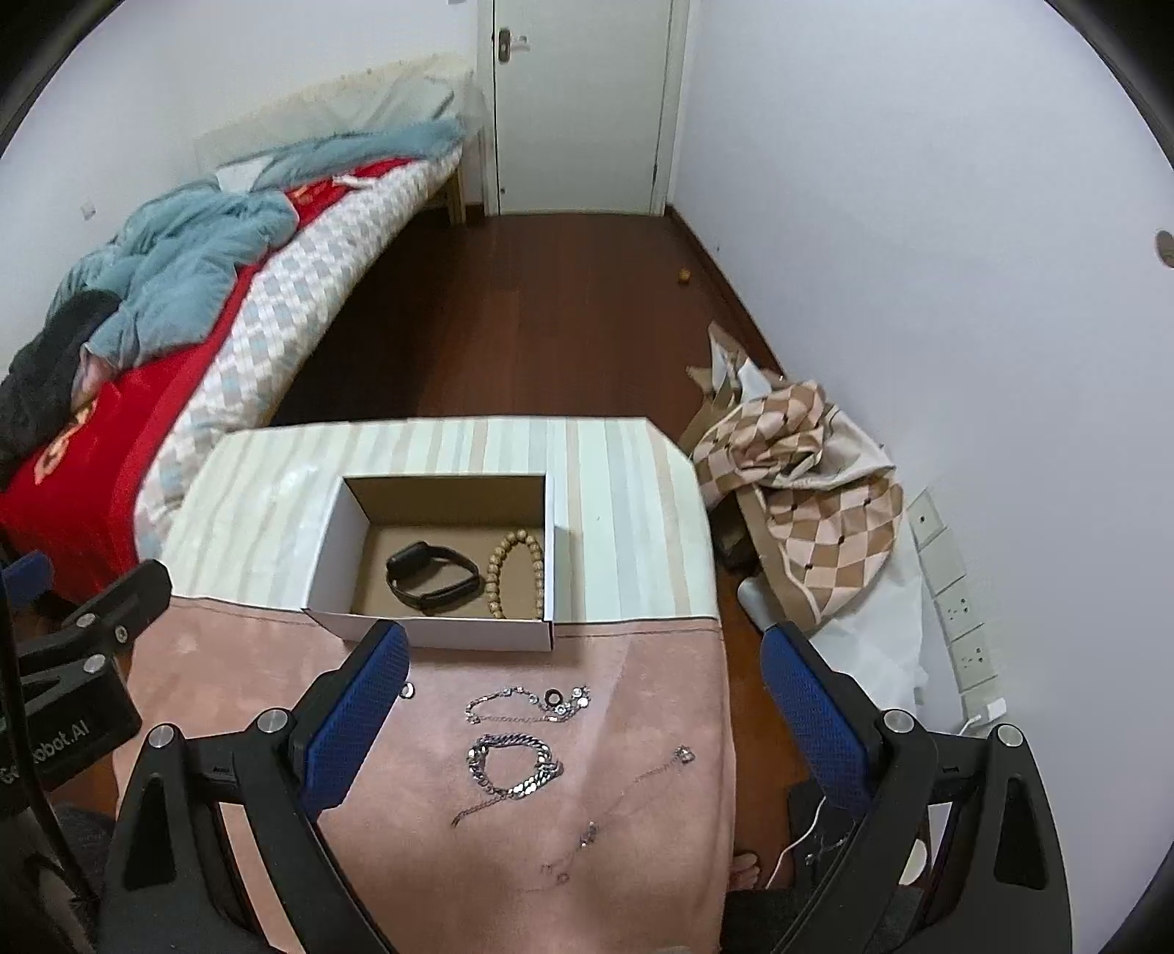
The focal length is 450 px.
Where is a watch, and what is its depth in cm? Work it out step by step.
Position in the image: (413, 558)
Edge pixels: (419, 541), (445, 607)
Apparent size = √((445 − 419)² + (607 − 541)²) = 71 px
Real size ≈ 5.7 cm
Depth = focal length × real size / apparent size = 450 × 5.7 / 71 = 36.1 cm
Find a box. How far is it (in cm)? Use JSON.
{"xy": [376, 514], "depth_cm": 37.9}
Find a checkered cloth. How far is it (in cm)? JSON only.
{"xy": [821, 501], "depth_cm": 71.2}
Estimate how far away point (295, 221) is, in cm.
73.9
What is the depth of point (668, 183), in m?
1.89
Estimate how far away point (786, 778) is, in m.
0.63
